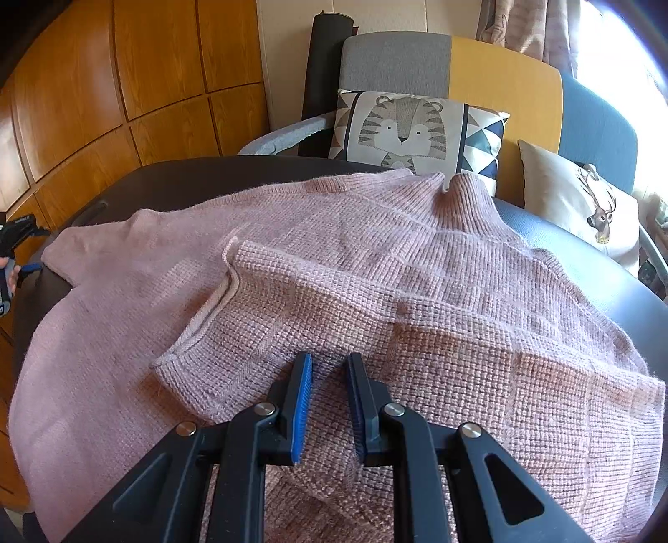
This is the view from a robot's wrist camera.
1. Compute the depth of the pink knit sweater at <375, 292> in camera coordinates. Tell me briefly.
The pink knit sweater at <375, 292> is at a depth of 5.5 inches.
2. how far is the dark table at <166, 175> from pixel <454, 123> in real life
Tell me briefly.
distance from pixel <454, 123> to the dark table at <166, 175> is roughly 28.2 inches
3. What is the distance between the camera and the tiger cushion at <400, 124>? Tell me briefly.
The tiger cushion at <400, 124> appears at a camera distance of 22.5 inches.
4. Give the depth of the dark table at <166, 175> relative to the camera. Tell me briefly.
Relative to the camera, the dark table at <166, 175> sits at a depth of 17.3 inches.
